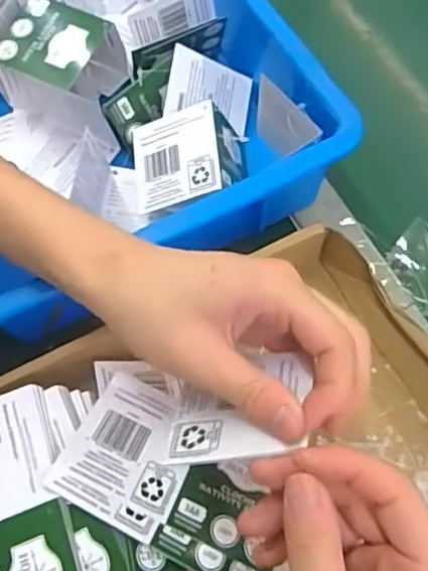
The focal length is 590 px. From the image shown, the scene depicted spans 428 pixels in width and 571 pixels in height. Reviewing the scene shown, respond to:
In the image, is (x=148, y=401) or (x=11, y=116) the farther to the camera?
(x=11, y=116)

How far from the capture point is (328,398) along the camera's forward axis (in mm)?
253

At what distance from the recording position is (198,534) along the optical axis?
314mm

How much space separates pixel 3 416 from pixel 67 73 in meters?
0.24

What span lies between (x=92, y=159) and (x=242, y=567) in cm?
27.9

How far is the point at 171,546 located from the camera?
30.7 cm

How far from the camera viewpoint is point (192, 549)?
309 millimetres

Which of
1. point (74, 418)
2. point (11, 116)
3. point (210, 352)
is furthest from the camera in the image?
point (11, 116)

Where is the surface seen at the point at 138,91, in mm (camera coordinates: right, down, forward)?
(-53, -137, 421)

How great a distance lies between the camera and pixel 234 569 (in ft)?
1.01

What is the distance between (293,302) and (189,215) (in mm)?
119

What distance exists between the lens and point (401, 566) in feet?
0.74

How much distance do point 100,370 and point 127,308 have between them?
110 mm

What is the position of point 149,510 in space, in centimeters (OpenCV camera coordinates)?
(-3.4, 11.8, 31.4)

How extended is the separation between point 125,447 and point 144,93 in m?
0.25

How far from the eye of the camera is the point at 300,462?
9.41 inches

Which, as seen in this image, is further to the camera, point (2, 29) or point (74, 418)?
point (2, 29)

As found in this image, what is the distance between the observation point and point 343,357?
25.7cm

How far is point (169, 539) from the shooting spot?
309mm

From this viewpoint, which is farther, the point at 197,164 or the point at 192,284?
the point at 197,164

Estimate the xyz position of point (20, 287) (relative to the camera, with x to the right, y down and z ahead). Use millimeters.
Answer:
(-107, 1, 334)

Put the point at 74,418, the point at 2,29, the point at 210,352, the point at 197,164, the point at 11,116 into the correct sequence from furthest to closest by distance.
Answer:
the point at 11,116, the point at 2,29, the point at 197,164, the point at 74,418, the point at 210,352

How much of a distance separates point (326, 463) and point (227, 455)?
1.97 inches
